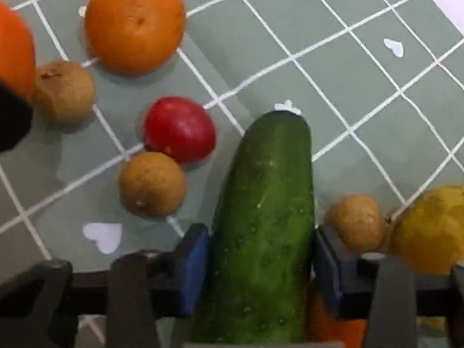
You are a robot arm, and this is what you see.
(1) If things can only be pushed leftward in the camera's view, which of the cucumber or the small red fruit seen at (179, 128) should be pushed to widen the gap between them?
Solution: the small red fruit
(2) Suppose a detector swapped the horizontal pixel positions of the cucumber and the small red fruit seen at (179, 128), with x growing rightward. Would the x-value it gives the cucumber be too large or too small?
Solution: too small
